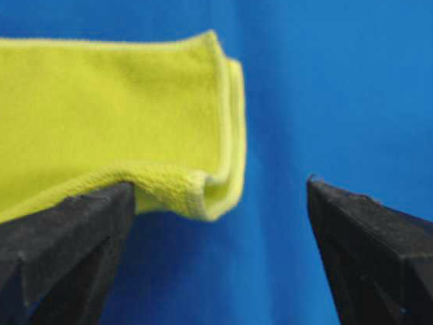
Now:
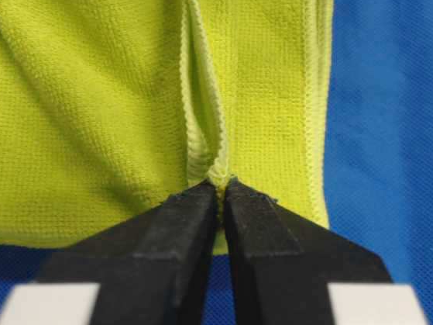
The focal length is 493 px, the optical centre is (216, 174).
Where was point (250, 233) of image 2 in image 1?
on the gripper
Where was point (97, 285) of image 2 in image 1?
on the gripper
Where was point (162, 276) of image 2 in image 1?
on the gripper
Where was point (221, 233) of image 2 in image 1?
on the gripper
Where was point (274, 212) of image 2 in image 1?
on the gripper
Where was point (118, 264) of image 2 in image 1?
on the gripper
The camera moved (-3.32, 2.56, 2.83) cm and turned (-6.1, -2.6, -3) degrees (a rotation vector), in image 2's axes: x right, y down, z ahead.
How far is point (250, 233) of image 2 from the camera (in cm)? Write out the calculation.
Match in image 1: it moves with the camera, so can't triangulate
Depth by eye: about 10.2 cm
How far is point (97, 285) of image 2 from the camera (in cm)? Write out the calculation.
Match in image 1: it moves with the camera, so can't triangulate
Depth by eye: about 8.0 cm
